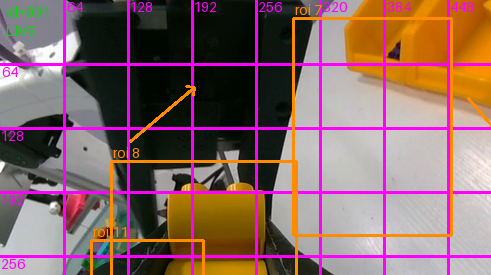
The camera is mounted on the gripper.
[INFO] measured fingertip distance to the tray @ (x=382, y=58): 42.7 cm
